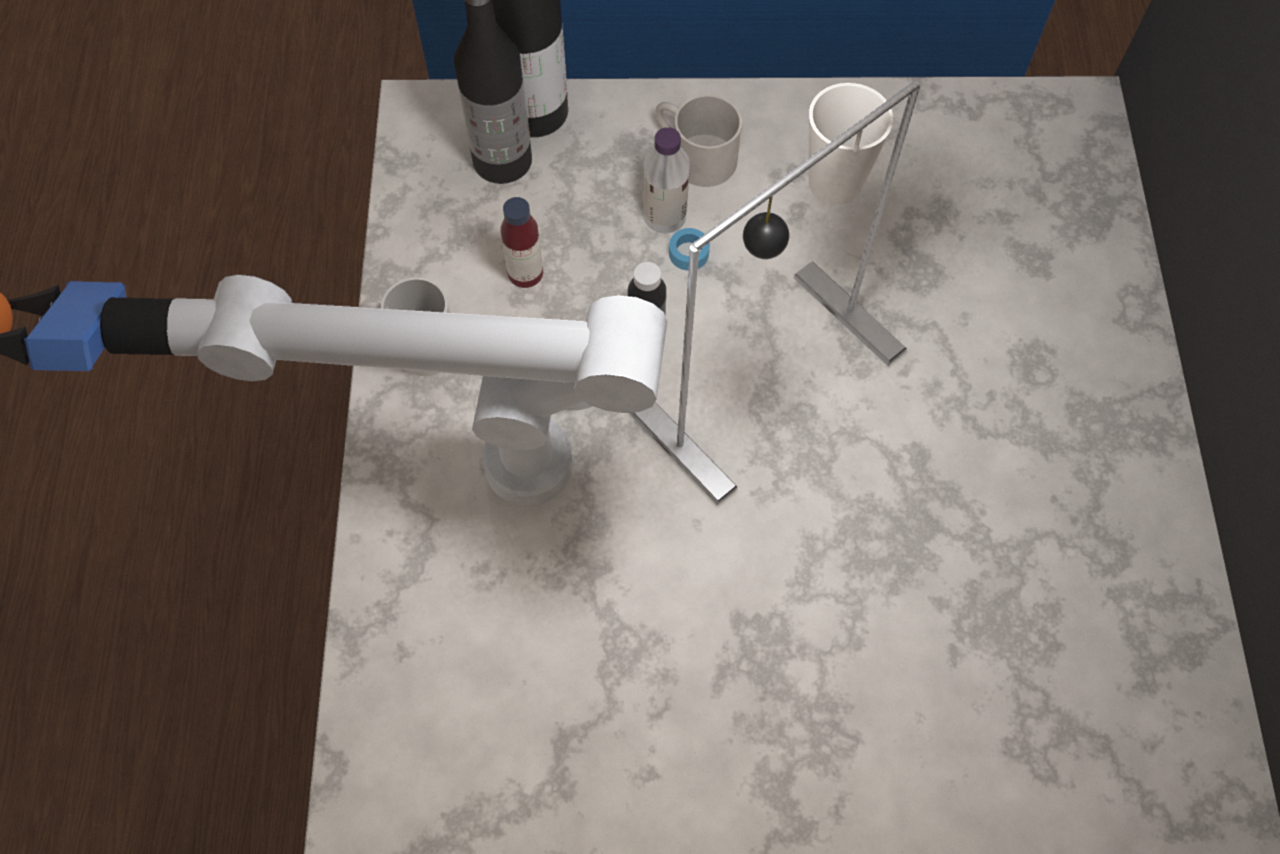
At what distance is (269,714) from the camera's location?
2.141m

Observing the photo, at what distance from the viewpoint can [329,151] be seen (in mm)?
2644

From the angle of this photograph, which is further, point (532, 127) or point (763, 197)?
point (532, 127)

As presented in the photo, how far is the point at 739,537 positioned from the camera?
140.5 cm

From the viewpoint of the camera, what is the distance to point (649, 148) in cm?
163.4

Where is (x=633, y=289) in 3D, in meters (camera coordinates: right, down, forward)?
(-0.007, -0.155, 1.436)

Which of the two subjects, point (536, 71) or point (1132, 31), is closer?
point (536, 71)

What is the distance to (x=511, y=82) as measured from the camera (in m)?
1.457

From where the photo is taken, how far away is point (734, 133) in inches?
62.96

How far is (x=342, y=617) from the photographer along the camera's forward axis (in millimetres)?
1365

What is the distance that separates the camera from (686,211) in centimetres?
156.9

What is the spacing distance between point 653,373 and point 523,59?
0.549 meters

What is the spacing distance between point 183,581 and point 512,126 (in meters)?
1.157

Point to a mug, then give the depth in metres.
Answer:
(706,129), 1.629 metres

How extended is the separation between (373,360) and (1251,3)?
3.194 ft

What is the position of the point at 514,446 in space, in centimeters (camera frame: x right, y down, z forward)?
(-12.7, 2.0, 129.6)

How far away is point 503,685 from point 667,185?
600mm

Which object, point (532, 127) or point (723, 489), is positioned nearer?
point (723, 489)
